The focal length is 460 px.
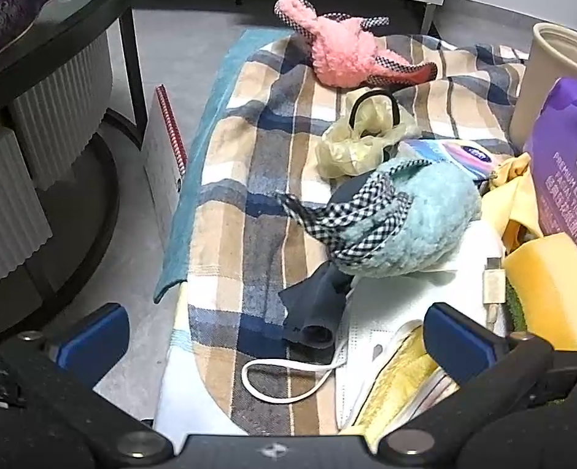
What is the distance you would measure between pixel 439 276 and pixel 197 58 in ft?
3.692

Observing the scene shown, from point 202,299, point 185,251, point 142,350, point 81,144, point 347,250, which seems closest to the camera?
point 347,250

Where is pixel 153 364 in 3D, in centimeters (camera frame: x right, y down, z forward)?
(-19.8, 19.4, 63.7)

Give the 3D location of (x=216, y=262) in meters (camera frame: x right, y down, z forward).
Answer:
(-0.041, 0.016, 0.261)

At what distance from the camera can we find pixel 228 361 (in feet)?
0.745

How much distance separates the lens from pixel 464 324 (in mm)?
114

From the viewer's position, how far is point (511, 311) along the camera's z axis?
22.0 cm

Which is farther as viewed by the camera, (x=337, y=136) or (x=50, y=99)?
(x=50, y=99)

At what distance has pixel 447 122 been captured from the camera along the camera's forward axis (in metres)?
0.388

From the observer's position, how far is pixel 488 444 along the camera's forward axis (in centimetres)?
5.8

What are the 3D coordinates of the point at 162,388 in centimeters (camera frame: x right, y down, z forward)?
(-6.4, 8.0, 22.1)

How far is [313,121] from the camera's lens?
14.38 inches

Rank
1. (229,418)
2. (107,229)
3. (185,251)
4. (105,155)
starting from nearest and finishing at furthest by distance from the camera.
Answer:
(229,418)
(185,251)
(107,229)
(105,155)

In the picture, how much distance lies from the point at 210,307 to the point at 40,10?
1.151ft

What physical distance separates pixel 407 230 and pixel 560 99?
0.191 m

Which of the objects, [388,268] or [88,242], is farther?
[88,242]

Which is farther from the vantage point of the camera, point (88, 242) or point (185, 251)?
point (88, 242)

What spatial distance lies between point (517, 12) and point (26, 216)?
1845 millimetres

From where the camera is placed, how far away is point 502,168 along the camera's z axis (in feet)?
0.894

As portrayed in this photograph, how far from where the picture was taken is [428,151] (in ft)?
0.963

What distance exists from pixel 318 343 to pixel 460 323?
11.2 cm

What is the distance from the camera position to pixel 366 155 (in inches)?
11.81

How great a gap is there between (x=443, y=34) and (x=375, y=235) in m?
1.509
